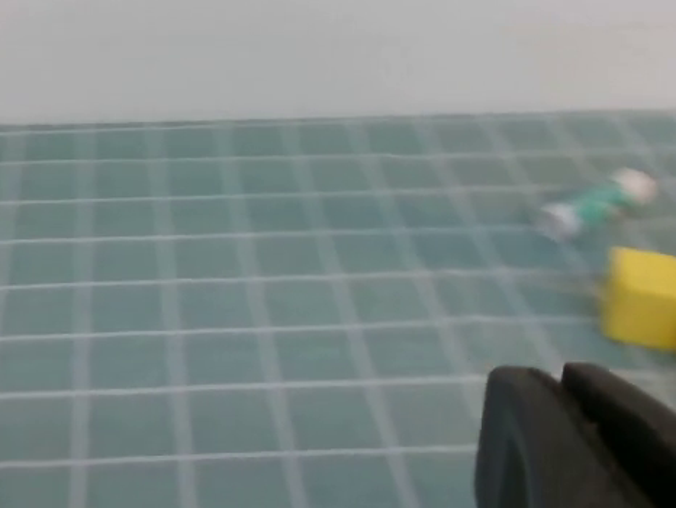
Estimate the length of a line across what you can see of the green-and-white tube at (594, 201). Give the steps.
Actual span ≈ 2.1 cm
Edges: (589, 189), (603, 221)
Span in the image = √((603 - 589)² + (221 - 189)²) = 35 px
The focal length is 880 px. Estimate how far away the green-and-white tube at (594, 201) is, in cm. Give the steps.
Distance = focal length × actual span / span in the image = 880 × 2.1 / 35 = 52.8 cm
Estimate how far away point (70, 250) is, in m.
0.508
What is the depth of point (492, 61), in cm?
62.2
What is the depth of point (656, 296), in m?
0.439
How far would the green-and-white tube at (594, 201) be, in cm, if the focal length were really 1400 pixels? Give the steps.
Distance = focal length × actual span / span in the image = 1400 × 2.1 / 35 = 84.0 cm
